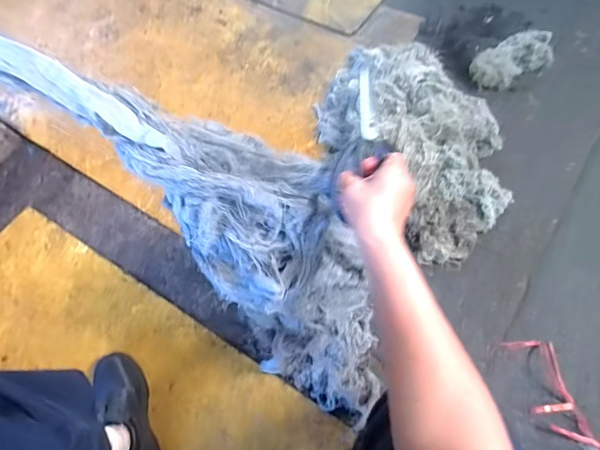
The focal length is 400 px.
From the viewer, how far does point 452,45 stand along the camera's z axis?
3.980ft

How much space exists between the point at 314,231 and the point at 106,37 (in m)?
1.28

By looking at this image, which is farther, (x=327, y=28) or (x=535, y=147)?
(x=327, y=28)

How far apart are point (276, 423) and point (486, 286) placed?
1.784ft

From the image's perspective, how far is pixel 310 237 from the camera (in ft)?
1.64

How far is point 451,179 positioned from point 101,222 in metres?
0.88

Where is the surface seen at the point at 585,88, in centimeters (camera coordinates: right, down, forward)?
(86.8, -41.5, 122.0)

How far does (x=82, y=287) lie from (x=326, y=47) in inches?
39.37

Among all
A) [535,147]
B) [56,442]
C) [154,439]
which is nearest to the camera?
[56,442]

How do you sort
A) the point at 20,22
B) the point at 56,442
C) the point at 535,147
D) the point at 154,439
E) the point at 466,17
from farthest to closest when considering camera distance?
the point at 20,22
the point at 466,17
the point at 535,147
the point at 154,439
the point at 56,442

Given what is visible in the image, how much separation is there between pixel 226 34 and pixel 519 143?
97.9 cm

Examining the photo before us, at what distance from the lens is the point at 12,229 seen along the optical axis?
1051 millimetres

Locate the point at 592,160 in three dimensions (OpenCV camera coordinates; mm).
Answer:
(797, -174, 1091)

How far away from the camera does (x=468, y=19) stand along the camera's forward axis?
1245mm

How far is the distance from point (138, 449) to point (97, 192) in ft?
2.15

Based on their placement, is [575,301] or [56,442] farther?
[575,301]

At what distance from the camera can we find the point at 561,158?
1.07m

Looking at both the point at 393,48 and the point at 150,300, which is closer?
the point at 150,300

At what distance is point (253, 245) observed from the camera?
46.8 cm

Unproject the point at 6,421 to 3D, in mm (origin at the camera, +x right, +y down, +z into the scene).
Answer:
(-331, 222, 449)

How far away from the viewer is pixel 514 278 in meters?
0.90

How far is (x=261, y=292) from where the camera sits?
479 millimetres

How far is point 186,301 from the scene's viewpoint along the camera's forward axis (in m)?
0.92
